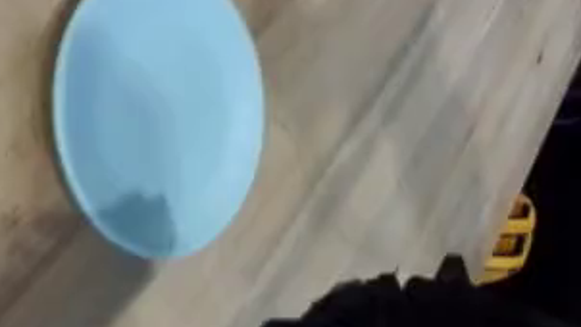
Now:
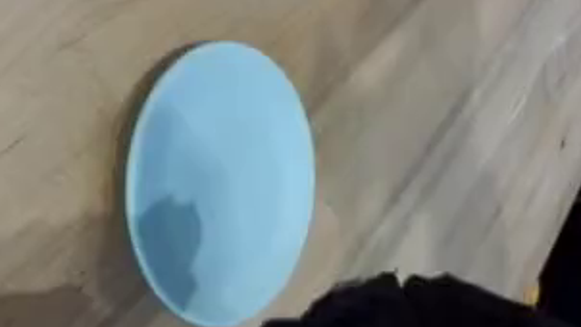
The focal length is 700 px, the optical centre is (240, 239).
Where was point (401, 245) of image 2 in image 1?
[365, 169]
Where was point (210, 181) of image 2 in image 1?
[149, 108]
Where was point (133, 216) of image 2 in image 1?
[65, 147]
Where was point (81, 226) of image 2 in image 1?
[8, 157]
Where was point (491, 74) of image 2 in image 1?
out of view
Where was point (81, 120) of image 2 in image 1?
[0, 47]
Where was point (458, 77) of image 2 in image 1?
out of view
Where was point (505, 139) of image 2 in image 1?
[476, 55]
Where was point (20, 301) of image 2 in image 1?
out of view
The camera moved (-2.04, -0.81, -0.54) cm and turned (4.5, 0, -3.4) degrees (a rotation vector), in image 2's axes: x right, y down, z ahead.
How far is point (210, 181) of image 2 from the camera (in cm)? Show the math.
Match in image 1: (149, 108)
Lens distortion: small
Corrected for the turn = (149, 108) rotated by (-4.5, 0, 3.4) degrees = (156, 159)
Parallax in x = 156 - 210 = -54 px
Pixels from centre = 156 - 240 = -84 px
Depth = (focal length * move right - pixels from centre * move ahead) / parallax = (700 * (-2.04) - (-84) * (-0.54)) / (-54) = (-1428 - 45.36) / (-54) = -1473.36 / (-54) = 27.3 cm
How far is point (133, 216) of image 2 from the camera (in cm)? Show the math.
Match in image 1: (65, 147)
Lens distortion: small
Corrected for the turn = (65, 147) rotated by (-4.5, 0, 3.4) degrees = (70, 192)
Parallax in x = 70 - 133 = -63 px
Pixels from centre = 70 - 240 = -170 px
Depth = (focal length * move right - pixels from centre * move ahead) / parallax = (700 * (-2.04) - (-170) * (-0.54)) / (-63) = (-1428 - 91.8) / (-63) = -1519.8 / (-63) = 24.1 cm
